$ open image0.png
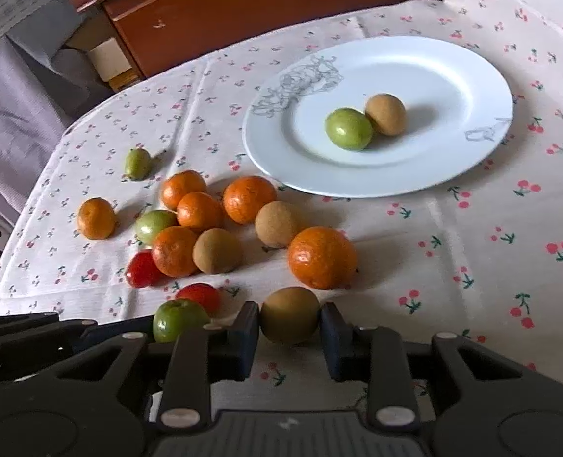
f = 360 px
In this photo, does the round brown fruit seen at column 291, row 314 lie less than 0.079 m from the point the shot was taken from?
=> no
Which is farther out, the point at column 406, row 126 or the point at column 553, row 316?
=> the point at column 406, row 126
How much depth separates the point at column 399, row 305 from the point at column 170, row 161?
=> 0.149 m
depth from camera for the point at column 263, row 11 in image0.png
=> 0.393 m
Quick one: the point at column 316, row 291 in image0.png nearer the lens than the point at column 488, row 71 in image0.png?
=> yes
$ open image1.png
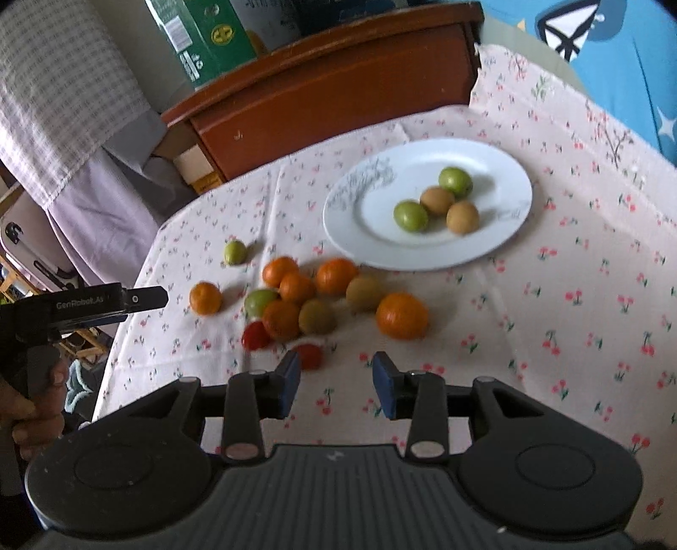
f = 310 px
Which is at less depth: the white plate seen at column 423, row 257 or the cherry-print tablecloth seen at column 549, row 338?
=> the cherry-print tablecloth
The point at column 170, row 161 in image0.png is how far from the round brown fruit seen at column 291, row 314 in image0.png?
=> 0.228 m
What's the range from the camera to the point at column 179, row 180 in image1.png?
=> 0.631 m
